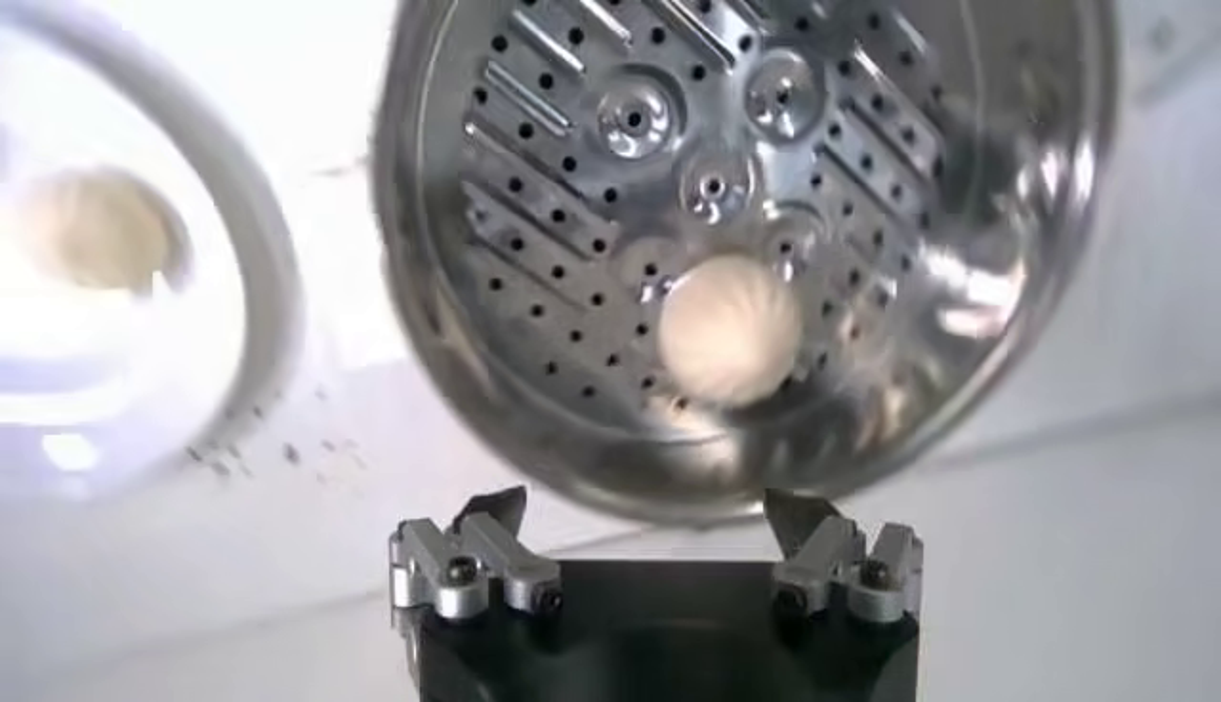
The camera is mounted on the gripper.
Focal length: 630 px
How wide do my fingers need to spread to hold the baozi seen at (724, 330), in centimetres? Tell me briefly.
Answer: For the baozi seen at (724, 330), the width is 7.5 centimetres.
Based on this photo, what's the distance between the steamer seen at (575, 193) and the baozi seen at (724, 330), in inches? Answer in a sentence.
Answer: The distance of the steamer seen at (575, 193) from the baozi seen at (724, 330) is about 4.0 inches.
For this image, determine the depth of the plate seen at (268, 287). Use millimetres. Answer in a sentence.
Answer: The distance between the lens and the plate seen at (268, 287) is 439 millimetres.
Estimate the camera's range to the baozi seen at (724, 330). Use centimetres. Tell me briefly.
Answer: The baozi seen at (724, 330) sits 31.1 centimetres from the camera.
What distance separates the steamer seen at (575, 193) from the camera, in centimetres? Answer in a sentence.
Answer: Seen from the camera, the steamer seen at (575, 193) lies at a depth of 31.1 centimetres.
